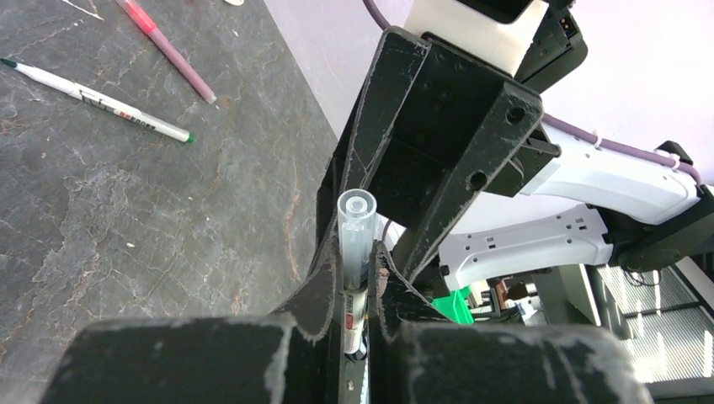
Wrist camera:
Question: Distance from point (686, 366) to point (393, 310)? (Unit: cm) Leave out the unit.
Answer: 400.2

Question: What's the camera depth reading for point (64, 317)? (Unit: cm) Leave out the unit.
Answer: 20.6

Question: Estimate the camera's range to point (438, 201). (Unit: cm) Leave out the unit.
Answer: 16.6

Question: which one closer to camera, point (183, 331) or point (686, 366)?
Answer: point (183, 331)

